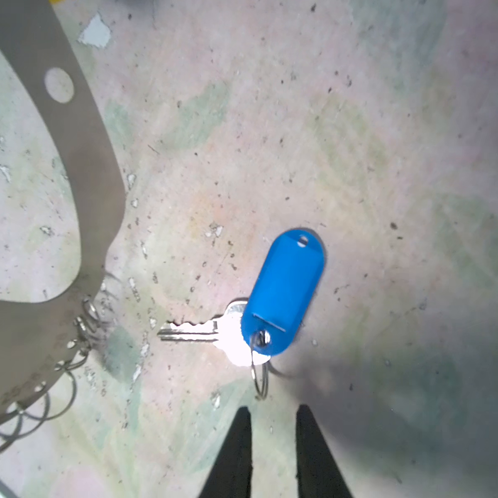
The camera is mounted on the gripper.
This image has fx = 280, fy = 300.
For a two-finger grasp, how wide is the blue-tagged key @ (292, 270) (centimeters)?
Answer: 2.1 centimeters
